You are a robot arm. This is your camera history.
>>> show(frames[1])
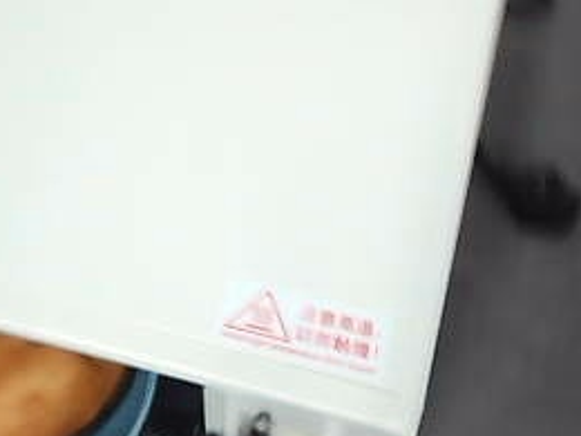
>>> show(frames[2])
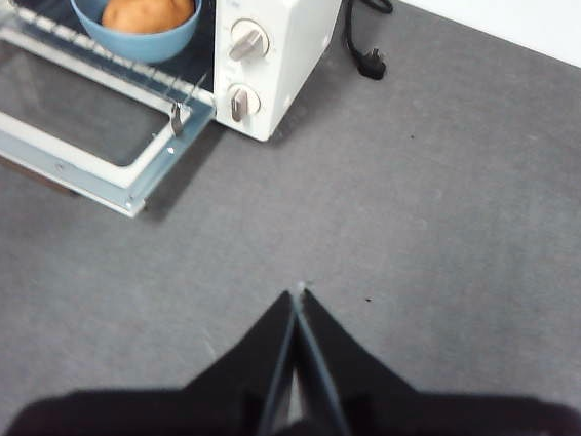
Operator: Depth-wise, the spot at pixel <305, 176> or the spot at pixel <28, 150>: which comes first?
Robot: The spot at pixel <28, 150>.
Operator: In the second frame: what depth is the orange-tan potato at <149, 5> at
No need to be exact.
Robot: 435 mm.
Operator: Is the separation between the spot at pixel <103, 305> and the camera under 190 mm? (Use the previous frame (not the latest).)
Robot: No.
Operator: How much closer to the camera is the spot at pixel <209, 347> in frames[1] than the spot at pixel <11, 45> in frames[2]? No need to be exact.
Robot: 253 mm.
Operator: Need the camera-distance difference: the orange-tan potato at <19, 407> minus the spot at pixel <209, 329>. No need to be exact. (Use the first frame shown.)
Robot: 62 mm.
